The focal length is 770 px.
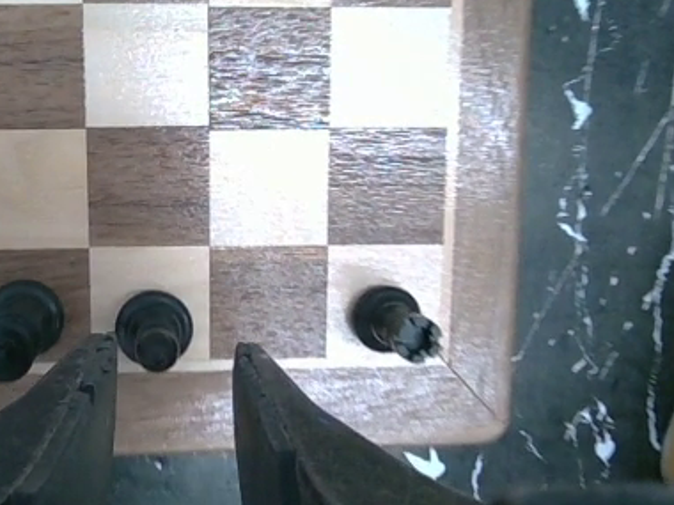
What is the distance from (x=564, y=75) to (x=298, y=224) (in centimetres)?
9.6

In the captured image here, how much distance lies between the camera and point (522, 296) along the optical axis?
0.805 ft

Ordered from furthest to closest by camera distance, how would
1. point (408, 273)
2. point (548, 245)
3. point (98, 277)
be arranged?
point (548, 245) > point (408, 273) > point (98, 277)

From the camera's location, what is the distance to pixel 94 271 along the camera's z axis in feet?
0.614

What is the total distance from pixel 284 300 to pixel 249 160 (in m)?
0.037

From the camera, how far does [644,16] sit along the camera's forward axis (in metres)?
0.245

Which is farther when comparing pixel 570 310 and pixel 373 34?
pixel 570 310

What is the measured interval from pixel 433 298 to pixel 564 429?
0.248 feet

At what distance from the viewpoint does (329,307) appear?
8.03 inches

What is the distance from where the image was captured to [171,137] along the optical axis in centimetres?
18.8

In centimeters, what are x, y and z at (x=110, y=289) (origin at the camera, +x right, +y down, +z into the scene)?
(-5.7, 0.9, 18.9)

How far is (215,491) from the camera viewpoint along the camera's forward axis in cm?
22.8

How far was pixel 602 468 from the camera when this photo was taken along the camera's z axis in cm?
25.9

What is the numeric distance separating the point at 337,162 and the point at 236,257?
35mm

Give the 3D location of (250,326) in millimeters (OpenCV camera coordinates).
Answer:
(-23, 19, 199)

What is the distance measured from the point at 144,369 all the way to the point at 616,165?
153 millimetres

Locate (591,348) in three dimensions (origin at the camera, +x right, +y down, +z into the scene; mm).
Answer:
(76, 29, 253)

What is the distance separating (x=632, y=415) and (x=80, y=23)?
0.664 feet

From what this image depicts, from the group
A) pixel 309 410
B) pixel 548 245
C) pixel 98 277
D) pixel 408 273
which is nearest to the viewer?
pixel 309 410

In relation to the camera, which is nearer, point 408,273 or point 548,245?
point 408,273

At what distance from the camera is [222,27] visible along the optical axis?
0.616 feet

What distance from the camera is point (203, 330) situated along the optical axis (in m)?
0.196
